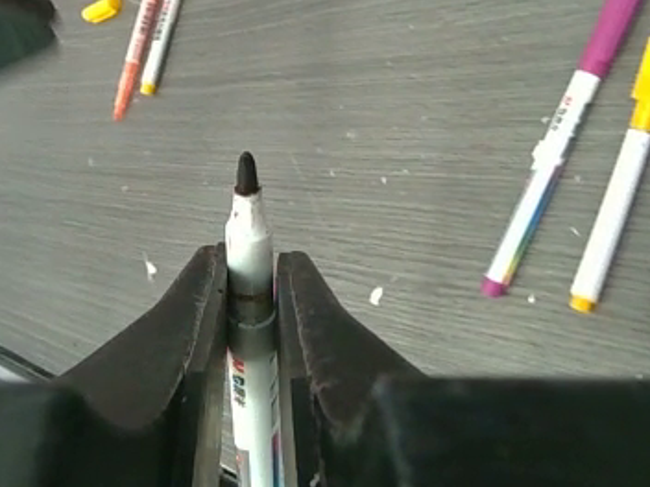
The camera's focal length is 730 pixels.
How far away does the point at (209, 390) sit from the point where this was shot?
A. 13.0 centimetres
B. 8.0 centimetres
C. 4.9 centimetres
B. 8.0 centimetres
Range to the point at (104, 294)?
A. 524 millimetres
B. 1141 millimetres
A. 524 millimetres
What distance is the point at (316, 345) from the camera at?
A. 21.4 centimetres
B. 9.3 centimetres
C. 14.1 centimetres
B. 9.3 centimetres
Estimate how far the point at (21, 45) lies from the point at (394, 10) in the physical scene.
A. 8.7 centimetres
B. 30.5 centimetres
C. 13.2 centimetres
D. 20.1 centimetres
D. 20.1 centimetres
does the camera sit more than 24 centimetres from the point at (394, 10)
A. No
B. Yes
B. Yes
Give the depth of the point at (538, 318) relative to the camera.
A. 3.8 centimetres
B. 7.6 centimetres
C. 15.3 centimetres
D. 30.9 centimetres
D. 30.9 centimetres
